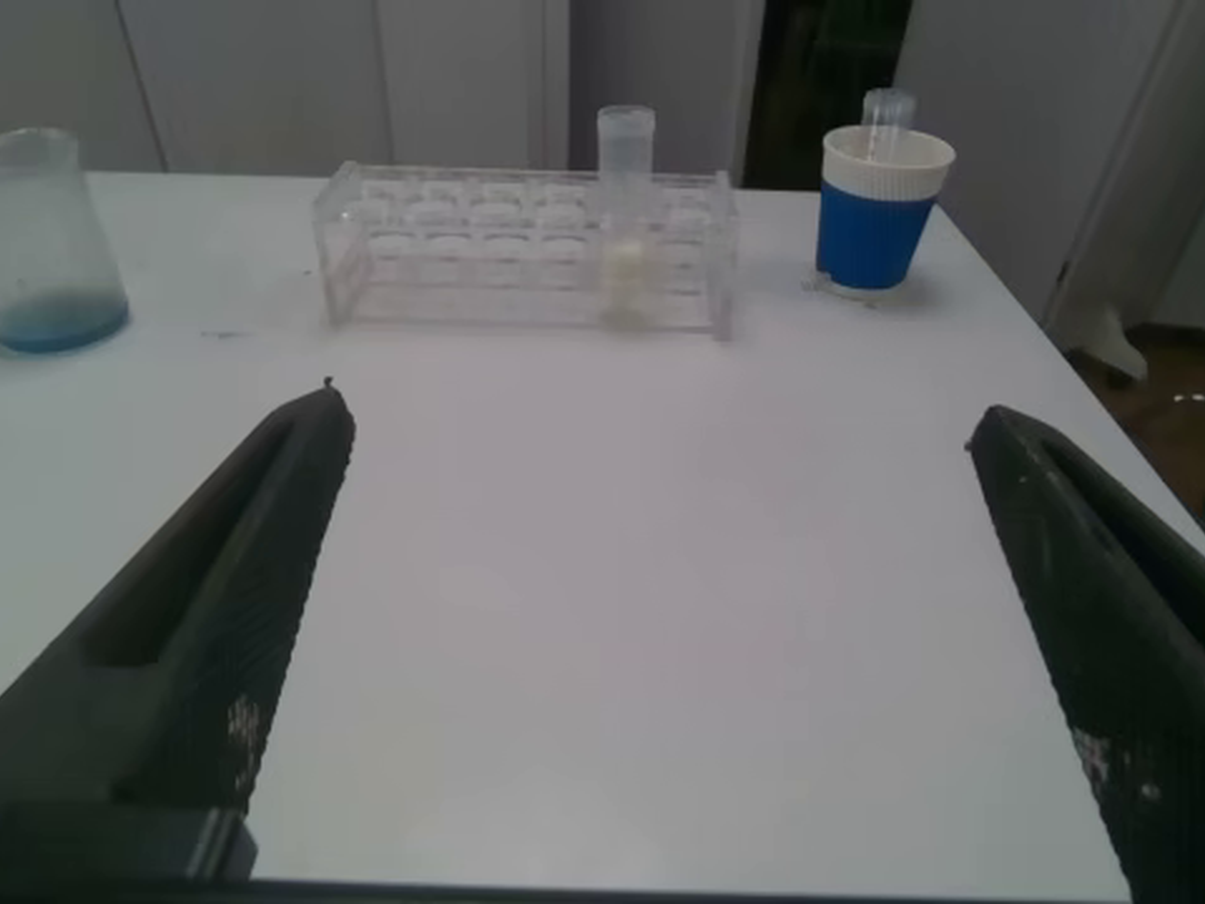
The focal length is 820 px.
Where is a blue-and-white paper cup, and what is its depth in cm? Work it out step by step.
Position in the image: (882, 192)
Edges: (822, 208), (927, 216)
Span in the image = √((927 - 822)² + (216 - 208)²) = 105 px
Real span ≈ 6.3 cm
Depth = focal length · real span / span in the image = 820 · 6.3 / 105 = 49.2 cm
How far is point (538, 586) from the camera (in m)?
0.33
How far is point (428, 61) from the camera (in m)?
1.20
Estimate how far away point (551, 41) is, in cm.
101.9
